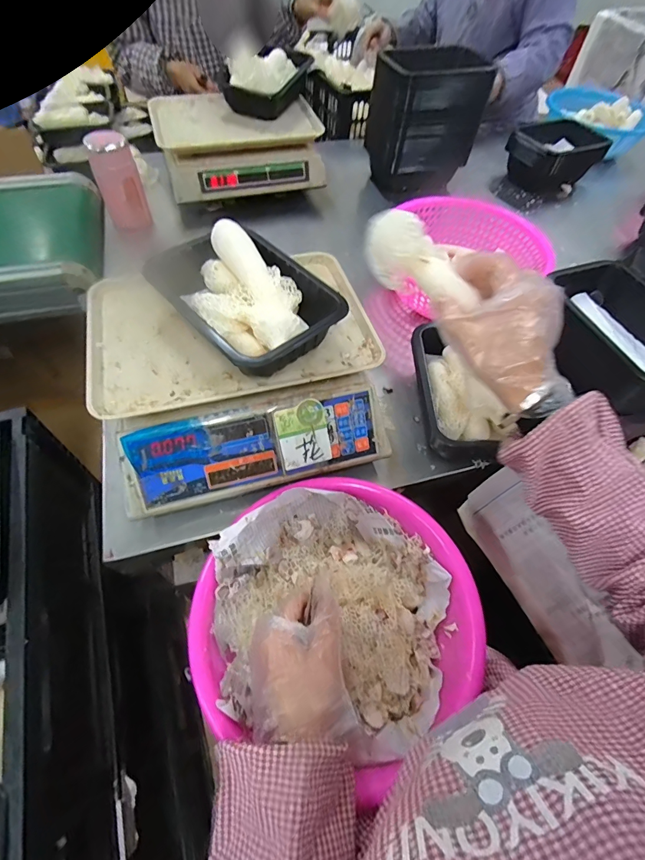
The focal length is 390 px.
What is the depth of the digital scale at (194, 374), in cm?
51.1
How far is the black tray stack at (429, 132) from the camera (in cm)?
87.6
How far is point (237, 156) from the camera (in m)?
0.77
